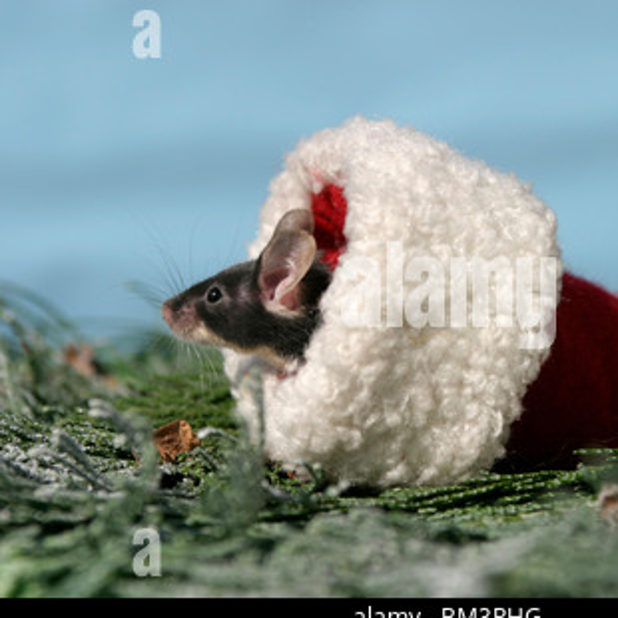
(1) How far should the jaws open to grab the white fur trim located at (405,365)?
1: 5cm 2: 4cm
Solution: 1: 5cm
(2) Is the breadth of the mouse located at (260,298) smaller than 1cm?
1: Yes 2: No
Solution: 2: No
